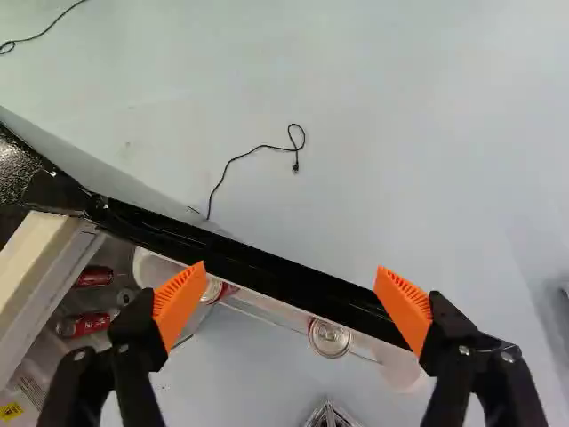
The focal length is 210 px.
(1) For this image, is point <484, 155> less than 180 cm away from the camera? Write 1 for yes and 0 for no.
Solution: 1
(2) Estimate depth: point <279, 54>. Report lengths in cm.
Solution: 125.1 cm
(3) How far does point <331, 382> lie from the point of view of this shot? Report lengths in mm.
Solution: 904 mm
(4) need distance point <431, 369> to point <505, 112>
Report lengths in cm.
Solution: 164.7 cm
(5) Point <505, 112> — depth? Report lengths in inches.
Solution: 44.5 in
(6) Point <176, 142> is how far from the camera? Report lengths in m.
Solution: 1.162 m
